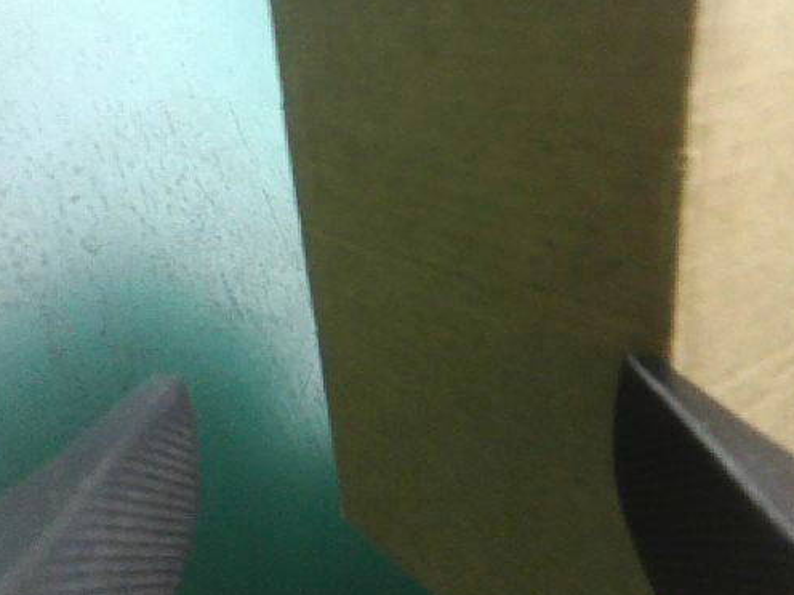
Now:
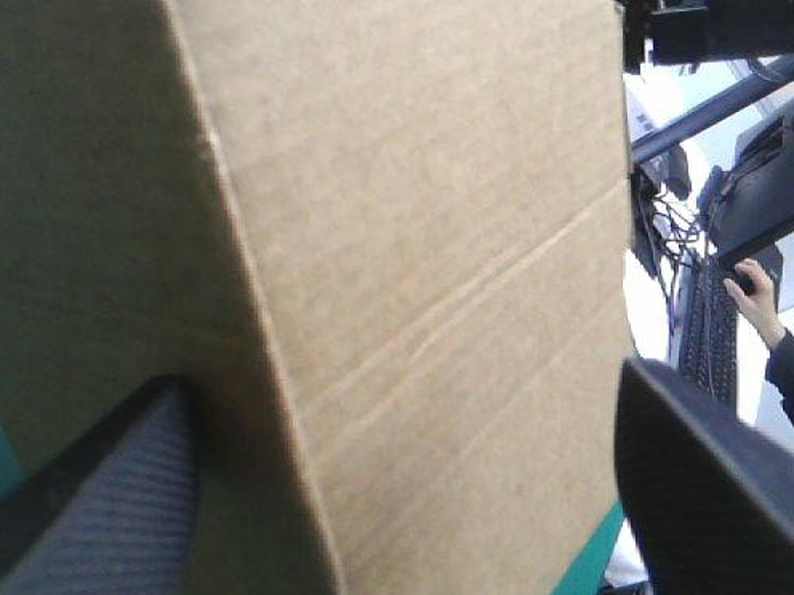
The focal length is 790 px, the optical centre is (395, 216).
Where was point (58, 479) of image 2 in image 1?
on the gripper
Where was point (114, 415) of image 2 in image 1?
on the gripper
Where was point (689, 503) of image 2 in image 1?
on the gripper
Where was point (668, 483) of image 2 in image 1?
on the gripper
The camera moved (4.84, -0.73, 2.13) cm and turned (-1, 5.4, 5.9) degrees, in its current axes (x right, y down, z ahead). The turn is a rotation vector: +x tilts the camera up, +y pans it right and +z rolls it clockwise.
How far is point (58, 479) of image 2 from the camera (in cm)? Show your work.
In image 1: it moves with the camera, so can't triangulate
Depth ≈ 8.7 cm
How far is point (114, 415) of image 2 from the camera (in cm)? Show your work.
In image 1: it moves with the camera, so can't triangulate
Depth ≈ 10.2 cm
